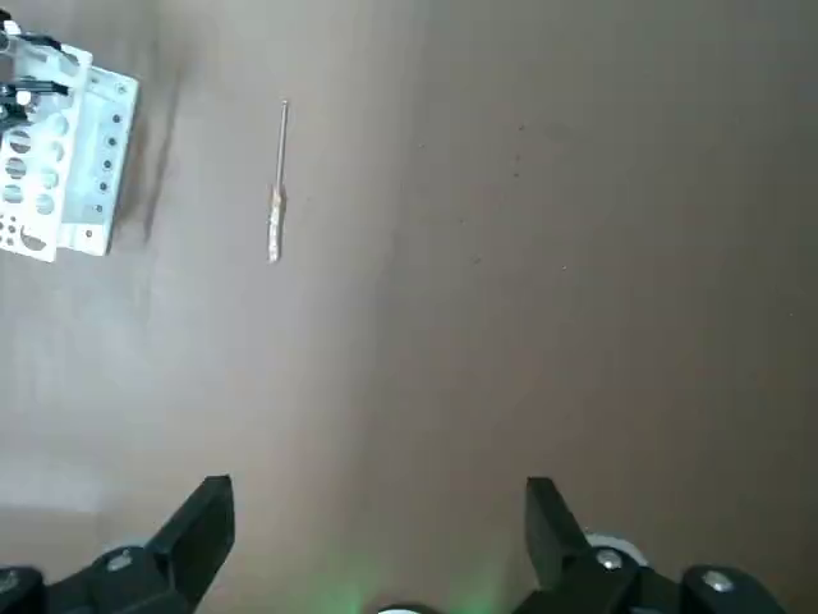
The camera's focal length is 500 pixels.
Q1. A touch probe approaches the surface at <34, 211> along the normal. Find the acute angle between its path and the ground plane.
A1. 86°

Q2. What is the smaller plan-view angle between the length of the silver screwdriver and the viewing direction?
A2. 3°

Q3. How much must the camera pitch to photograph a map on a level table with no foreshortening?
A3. 9°

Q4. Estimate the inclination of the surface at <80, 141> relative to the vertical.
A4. 11°

